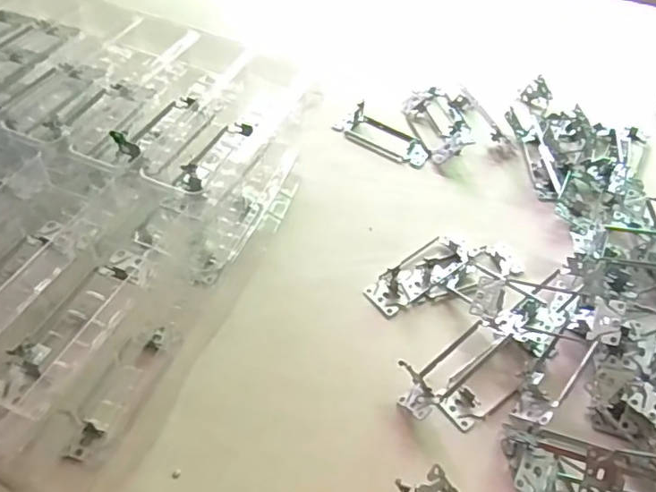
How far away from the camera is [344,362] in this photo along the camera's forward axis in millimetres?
418

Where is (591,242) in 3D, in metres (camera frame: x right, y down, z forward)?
(0.217, -0.003, 0.453)

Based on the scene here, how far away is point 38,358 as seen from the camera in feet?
0.934

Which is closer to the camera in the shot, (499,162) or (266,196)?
(266,196)

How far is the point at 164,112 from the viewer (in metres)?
0.429

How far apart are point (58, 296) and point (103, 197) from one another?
7.7 cm

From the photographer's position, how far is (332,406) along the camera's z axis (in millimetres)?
397

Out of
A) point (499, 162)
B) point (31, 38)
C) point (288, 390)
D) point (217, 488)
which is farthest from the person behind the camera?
point (499, 162)

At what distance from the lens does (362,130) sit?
0.583m

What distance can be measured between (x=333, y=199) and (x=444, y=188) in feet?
0.362

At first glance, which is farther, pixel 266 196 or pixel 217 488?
pixel 266 196

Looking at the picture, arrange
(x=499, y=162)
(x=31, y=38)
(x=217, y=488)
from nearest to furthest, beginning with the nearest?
(x=217, y=488), (x=31, y=38), (x=499, y=162)

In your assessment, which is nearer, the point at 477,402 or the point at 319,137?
the point at 477,402

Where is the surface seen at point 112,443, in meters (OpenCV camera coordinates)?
(-0.135, 0.124, 0.364)

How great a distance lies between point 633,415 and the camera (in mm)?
366

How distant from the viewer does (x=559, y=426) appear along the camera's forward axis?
39.1 cm

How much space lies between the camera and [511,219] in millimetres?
513

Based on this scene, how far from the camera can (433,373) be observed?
0.408m

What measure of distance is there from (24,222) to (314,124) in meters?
0.299

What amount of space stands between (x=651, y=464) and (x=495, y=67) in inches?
20.66

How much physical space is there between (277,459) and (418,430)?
9.6 cm

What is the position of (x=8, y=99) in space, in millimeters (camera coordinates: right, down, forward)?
(-234, -108, 434)

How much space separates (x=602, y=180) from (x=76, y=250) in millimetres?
452
